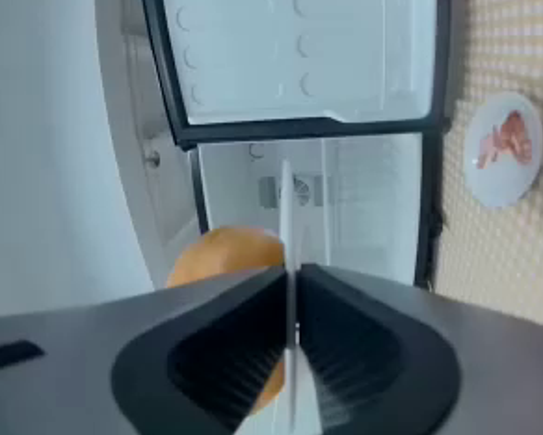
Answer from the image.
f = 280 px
Q1. The surface at x=508, y=108 — depth? Use a full sentence.
A1. From where the picture was taken, the surface at x=508, y=108 is about 23.5 cm away.

Q2. What's the range from the camera to the surface at x=411, y=303? Use a full sentence.
A2. From where the picture was taken, the surface at x=411, y=303 is about 8.0 cm away.

Q3. whether the surface at x=194, y=30 is farther from the viewer than the surface at x=376, y=240
(yes/no)
A3. no

Q4. Depth reading at the surface at x=147, y=257? Use a full sentence.
A4. The estimated depth of the surface at x=147, y=257 from the camera is 183.6 cm.

Q5. Please tell me the depth of the surface at x=441, y=15 as seen from the camera. Use a full sentence.
A5. The depth at the surface at x=441, y=15 is 26.4 cm.

